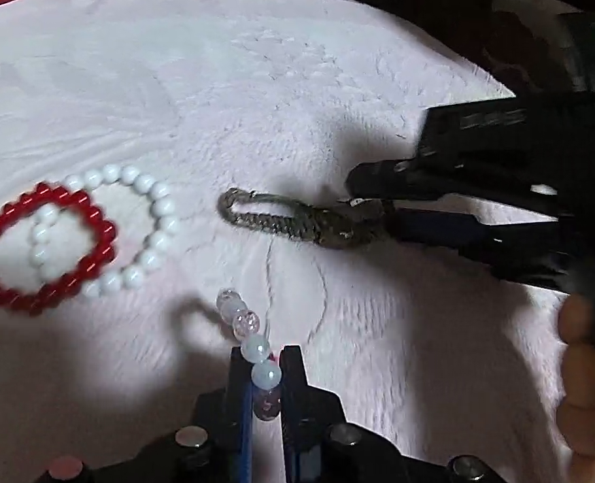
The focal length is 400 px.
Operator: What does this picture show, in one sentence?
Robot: It shows two black grippers handling bracelet-like items over a whitish cloth, with more beaded bracelets lying nearby.
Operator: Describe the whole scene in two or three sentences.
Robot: Several bracelets are on or above a pale, textured cloth, including a red beaded one overlapping a white beaded one on the left. A black gripper at the bottom holds a strand of pale and pinkish beads, while another black gripper on the right reaches to a dark, braided-looking band. Part of a hand shows at the right edge.
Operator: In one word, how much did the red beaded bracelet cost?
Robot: Unknown
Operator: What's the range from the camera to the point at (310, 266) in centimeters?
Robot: 18.0 cm
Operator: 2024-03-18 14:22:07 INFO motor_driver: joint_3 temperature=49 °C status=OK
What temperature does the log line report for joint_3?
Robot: The log line reports 49 °C for joint_3.
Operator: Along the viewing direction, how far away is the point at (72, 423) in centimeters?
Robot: 11.1 cm
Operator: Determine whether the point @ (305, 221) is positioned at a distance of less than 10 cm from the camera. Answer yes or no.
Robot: No
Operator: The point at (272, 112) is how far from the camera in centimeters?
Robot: 24.8 cm
